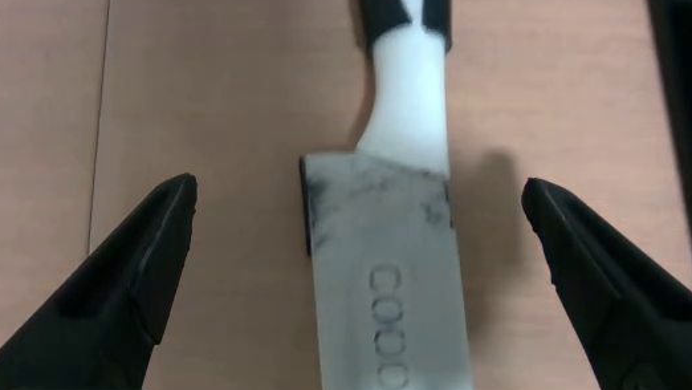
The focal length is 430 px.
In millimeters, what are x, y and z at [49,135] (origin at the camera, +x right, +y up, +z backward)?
(-100, 20, -143)

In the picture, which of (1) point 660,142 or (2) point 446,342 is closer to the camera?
(2) point 446,342

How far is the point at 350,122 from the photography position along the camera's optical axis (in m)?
0.15

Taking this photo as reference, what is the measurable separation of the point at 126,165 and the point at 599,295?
13.9cm

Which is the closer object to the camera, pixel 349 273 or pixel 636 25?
pixel 349 273

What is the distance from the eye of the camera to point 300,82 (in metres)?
0.16

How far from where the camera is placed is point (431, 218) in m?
0.13

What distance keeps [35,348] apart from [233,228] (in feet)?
0.25

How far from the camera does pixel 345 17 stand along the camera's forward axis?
166 mm

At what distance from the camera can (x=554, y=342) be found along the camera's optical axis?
0.14m

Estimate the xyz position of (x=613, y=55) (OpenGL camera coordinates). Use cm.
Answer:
(10.3, 5.4, -17.1)

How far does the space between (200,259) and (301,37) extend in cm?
8.8

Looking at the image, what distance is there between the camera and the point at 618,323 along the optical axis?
0.283 ft

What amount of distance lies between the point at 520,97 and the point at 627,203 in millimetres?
52

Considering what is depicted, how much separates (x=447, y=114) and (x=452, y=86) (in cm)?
1.2

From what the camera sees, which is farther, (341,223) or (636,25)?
(636,25)

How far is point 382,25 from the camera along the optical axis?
147mm

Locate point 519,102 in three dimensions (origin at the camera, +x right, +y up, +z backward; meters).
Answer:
(0.063, 0.034, -0.162)

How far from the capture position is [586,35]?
0.566 feet

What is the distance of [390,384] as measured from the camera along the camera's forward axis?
4.63 inches

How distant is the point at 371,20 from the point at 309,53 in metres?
0.03
